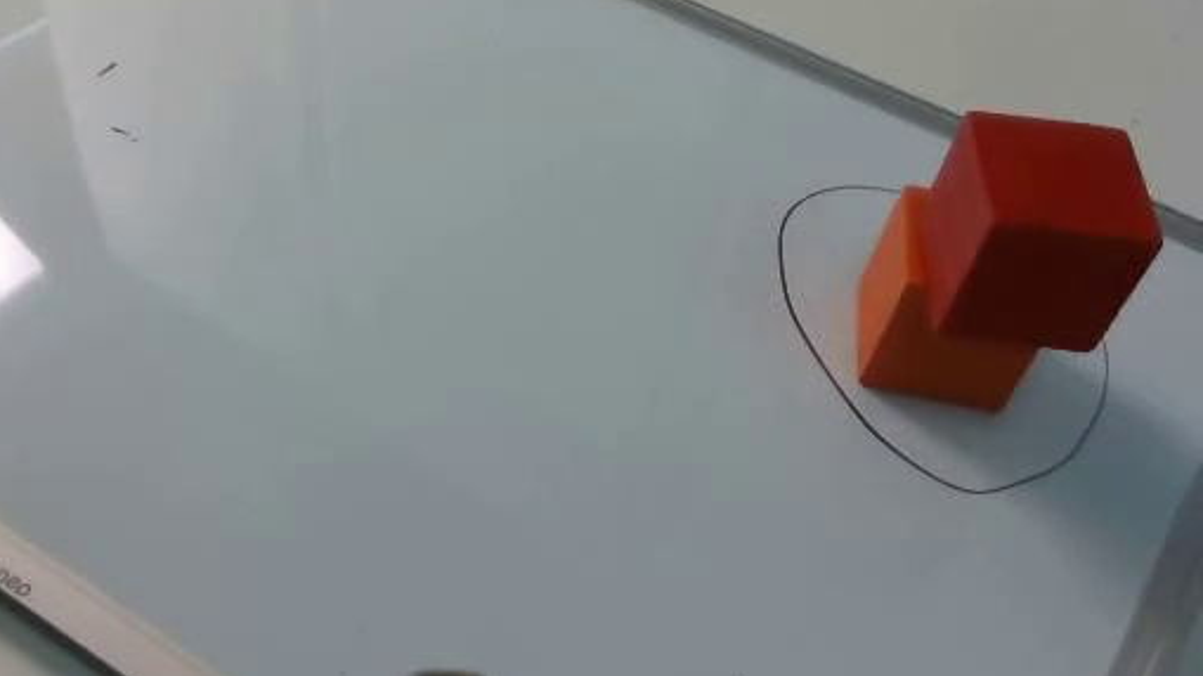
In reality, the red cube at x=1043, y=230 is 3 inches wide.
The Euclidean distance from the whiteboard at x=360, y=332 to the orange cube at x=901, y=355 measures 7 inches.
